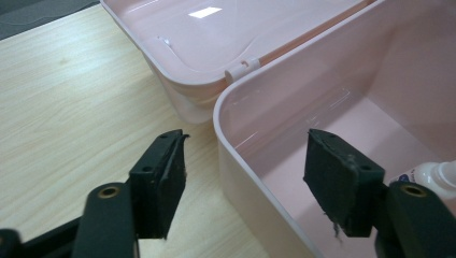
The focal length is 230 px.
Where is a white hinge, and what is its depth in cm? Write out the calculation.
Location: (248, 65)
Edges: (226, 78), (258, 60)
Size in pixels = √((258 - 226)² + (78 - 60)²) = 37 px
True size ≈ 2.2 cm
Depth = focal length · true size / size in pixels = 230 · 2.2 / 37 = 13.7 cm
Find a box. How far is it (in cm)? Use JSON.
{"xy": [361, 85], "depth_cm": 28.1}
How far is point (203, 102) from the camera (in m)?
0.149
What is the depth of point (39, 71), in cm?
28.8
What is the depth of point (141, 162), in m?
0.073
